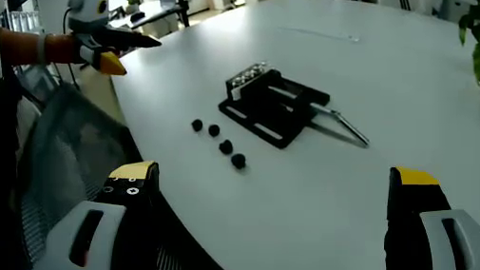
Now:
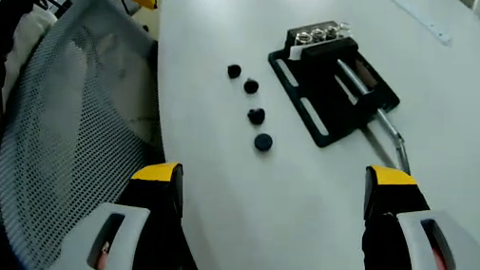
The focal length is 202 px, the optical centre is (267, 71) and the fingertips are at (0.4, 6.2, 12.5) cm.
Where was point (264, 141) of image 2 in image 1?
[239, 159]
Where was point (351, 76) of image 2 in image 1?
[283, 93]
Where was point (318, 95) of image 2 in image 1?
[264, 116]
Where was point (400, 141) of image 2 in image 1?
[337, 114]
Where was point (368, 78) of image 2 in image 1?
[295, 90]
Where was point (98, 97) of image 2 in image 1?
[95, 181]
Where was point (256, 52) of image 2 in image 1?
[207, 106]
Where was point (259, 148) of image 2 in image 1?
[237, 166]
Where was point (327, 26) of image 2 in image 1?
[252, 67]
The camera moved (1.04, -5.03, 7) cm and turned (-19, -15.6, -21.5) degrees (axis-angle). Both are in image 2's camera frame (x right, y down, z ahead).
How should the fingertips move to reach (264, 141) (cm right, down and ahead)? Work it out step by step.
Match in image 1: (239, 159)
Lens distortion: small
With the camera's turn undone = (239, 159) rotated by (19, 15.6, 21.5) degrees = (278, 83)
Parallax in y = 83 - 141 = -58 px
Pixels from centre = 83 - 71 = 12 px
Depth = (focal length * move down - pixels from centre * move ahead) / parallax = (202 * (-5.03) - 12 * 7) / (-58) = (-1016.06 - 84) / (-58) = -1100.06 / (-58) = 19.0 cm
Right of the camera ≈ -0.3 cm
Down from the camera ≈ 6.9 cm
From the fingertips = (right, down, depth) - fingertips = (-0.3, 6.9, 19.0) - (0.4, 6.2, 12.5) = (-0.7, 0.7, 6.5) cm
Between the fingers? no
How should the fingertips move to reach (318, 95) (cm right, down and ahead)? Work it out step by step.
Match in image 1: (264, 116)
Lens distortion: small
With the camera's turn undone = (264, 116) rotated by (19, 15.6, 21.5) degrees = (315, 56)
Parallax in y = 56 - 95 = -39 px
Pixels from centre = 56 - 71 = -15 px
Depth = (focal length * move down - pixels from centre * move ahead) / parallax = (202 * (-5.03) - (-15) * 7) / (-39) = (-1016.06 - (-105)) / (-39) = -911.06 / (-39) = 23.4 cm
Right of the camera ≈ 6.1 cm
Down from the camera ≈ 2.9 cm
From the fingertips = (right, down, depth) - fingertips = (6.1, 2.9, 23.4) - (0.4, 6.2, 12.5) = (5.7, -3.3, 10.9) cm
Between the fingers? no
